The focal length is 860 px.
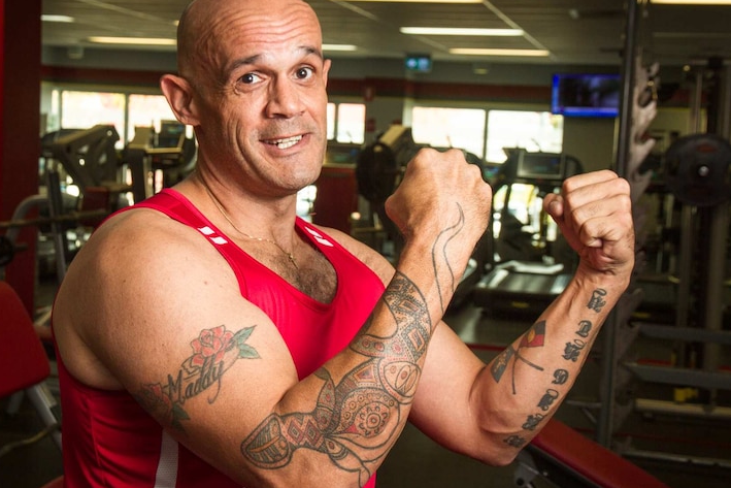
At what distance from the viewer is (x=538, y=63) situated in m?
12.1

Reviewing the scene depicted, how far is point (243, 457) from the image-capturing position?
0.91 metres

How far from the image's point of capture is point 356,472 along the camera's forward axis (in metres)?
0.91

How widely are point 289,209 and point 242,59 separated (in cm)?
24

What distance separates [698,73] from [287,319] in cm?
399

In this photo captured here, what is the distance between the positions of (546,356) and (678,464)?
2.62 meters

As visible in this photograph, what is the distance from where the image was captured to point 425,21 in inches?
323

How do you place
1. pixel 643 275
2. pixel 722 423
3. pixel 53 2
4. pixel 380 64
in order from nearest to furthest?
pixel 722 423 < pixel 643 275 < pixel 53 2 < pixel 380 64

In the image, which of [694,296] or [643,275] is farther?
[643,275]

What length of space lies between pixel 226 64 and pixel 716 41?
29.9 feet

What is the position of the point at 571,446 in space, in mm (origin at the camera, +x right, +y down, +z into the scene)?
(447, 439, 1879)

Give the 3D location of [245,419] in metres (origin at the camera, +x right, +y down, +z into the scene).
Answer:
(-0.13, 0.19, 0.91)

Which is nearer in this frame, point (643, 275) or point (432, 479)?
point (432, 479)

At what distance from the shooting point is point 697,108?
4.73m

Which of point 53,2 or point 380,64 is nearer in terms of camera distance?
point 53,2

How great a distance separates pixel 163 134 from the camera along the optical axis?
30.2 ft

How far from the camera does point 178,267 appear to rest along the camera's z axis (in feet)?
3.10

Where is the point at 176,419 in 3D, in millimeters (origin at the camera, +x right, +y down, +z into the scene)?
(-205, 190, 930)

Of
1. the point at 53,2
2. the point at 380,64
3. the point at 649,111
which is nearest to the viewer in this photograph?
the point at 649,111

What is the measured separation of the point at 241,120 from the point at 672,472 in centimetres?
319

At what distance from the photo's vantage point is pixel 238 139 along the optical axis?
1135mm

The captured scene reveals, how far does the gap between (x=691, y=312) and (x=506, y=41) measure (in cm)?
533

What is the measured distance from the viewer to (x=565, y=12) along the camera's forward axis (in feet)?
23.5
